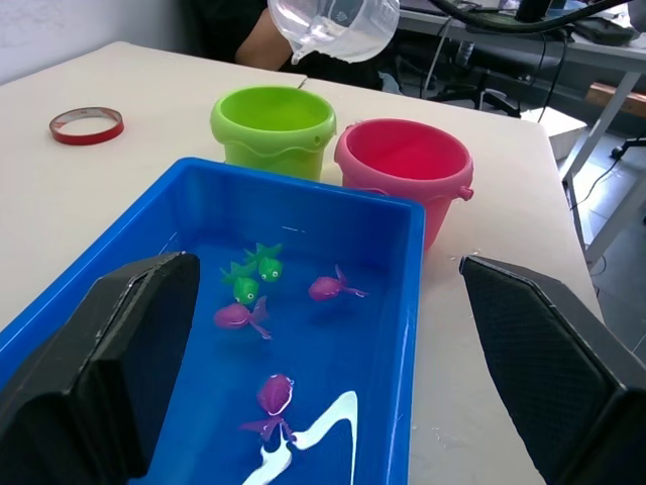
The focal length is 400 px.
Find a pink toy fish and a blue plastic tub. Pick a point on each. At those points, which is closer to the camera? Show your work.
Pink toy fish: pixel (232, 317), depth ~ 27.1 cm
Blue plastic tub: pixel (209, 209), depth ~ 33.0 cm
Depths: 27.1 < 33.0
Closer to the camera: pink toy fish
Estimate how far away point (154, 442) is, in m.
0.070
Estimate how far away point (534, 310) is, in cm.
6.9
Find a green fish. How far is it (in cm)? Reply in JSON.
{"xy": [270, 268], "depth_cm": 30.7}
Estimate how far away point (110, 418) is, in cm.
5.9
